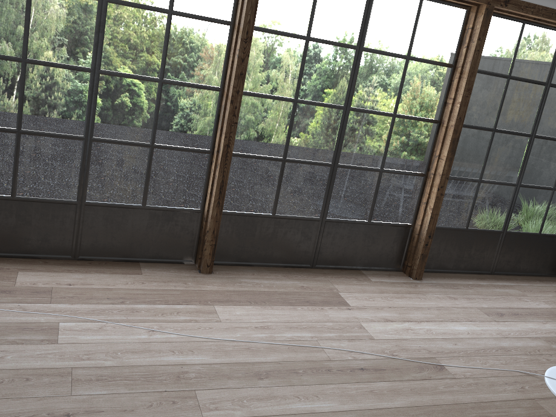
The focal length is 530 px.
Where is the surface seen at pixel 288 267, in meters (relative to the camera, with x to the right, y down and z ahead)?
(0.08, 0.45, 4.16)

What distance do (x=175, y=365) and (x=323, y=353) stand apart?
861 millimetres

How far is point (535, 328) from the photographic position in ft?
13.1

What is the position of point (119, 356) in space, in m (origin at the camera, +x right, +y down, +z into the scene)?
(-0.78, 0.73, 2.67)

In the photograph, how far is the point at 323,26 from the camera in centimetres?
362

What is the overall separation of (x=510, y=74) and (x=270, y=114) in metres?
2.02

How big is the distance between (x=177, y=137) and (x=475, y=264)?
288cm

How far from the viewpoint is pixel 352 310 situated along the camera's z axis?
367 cm

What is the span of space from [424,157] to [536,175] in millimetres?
1174

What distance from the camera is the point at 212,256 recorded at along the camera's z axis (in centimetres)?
375

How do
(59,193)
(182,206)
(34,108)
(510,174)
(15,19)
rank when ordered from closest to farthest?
(15,19), (34,108), (59,193), (182,206), (510,174)

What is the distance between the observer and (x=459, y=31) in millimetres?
3994

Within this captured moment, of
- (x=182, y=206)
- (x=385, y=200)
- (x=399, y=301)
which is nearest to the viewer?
(x=182, y=206)

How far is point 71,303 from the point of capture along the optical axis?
305 cm

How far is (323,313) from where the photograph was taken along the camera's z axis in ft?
11.6

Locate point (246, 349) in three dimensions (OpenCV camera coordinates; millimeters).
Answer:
(-170, 763, 2961)

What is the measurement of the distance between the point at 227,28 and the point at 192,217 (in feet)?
4.32

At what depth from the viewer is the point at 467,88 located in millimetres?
4005

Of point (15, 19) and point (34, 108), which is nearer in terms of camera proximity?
point (15, 19)

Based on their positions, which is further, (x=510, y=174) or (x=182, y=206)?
(x=510, y=174)

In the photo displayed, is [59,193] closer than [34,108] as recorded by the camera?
No

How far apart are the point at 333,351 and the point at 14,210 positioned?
84.6 inches

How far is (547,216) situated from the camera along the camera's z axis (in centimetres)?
492
